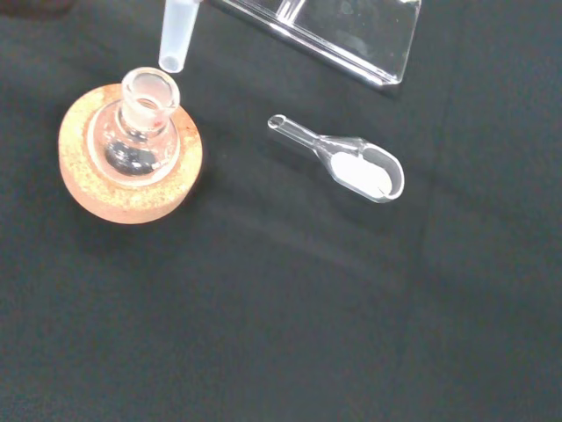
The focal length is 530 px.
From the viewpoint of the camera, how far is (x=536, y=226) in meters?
0.447

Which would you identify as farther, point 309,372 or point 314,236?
point 314,236

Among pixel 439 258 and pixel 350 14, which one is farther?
pixel 350 14

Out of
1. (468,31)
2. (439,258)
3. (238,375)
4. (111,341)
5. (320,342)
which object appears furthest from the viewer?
(468,31)

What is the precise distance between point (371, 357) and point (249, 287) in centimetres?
9.5

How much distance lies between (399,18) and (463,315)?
250mm

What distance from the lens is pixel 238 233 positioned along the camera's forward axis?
1.144 feet

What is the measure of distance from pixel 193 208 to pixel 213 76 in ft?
0.324

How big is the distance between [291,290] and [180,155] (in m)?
0.113

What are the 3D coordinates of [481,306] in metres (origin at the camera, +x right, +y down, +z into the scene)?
(0.148, 0.071, 0.403)

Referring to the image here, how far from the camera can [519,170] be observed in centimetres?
45.9

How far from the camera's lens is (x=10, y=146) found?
31.3cm

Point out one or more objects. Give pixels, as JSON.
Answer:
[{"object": "glass scoop", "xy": [356, 166]}]

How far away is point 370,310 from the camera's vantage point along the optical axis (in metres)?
0.368

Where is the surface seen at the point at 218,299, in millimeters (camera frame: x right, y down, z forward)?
(-40, 54, 331)

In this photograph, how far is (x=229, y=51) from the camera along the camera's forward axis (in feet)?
1.268

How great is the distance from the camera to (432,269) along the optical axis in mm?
397

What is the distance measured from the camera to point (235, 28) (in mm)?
394
